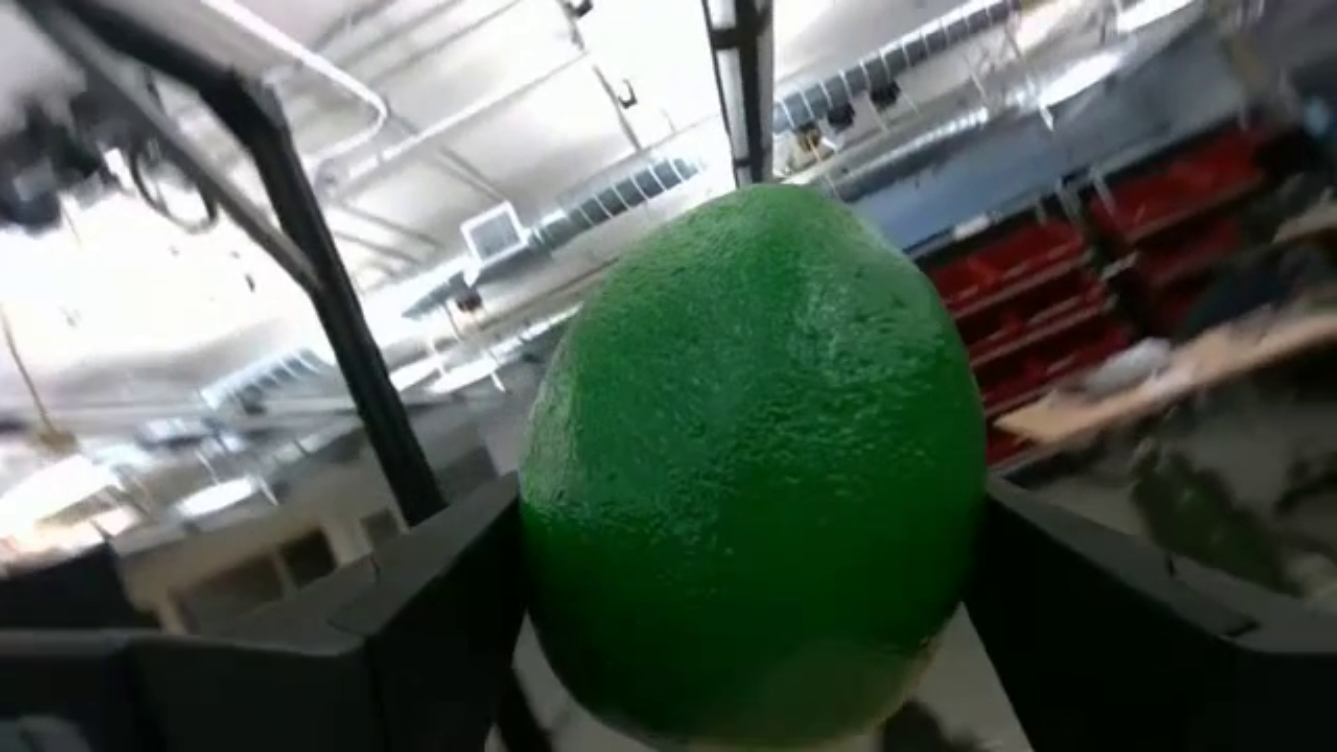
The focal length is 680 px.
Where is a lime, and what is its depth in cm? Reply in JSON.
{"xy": [753, 460], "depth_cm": 7.7}
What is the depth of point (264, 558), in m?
4.456
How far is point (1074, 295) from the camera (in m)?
4.088
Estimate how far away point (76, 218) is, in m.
2.495
